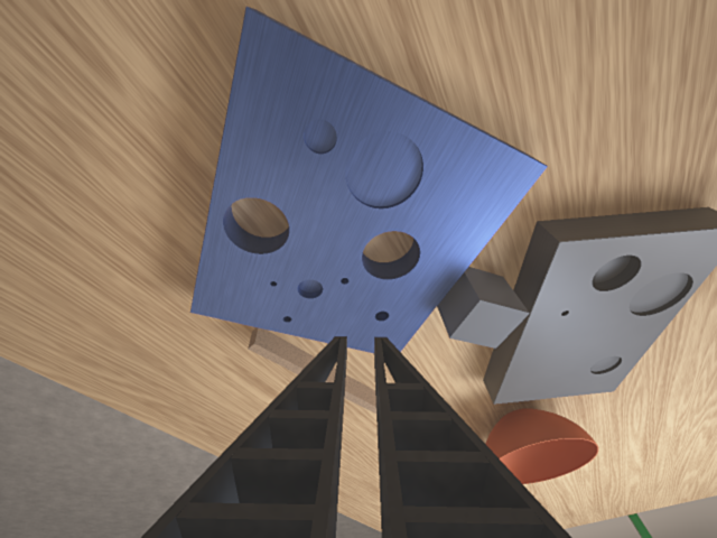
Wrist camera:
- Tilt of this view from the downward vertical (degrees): 37
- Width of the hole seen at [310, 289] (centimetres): 1.7
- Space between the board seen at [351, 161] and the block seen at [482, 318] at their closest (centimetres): 0.7
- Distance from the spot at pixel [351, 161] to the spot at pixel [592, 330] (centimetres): 23.2
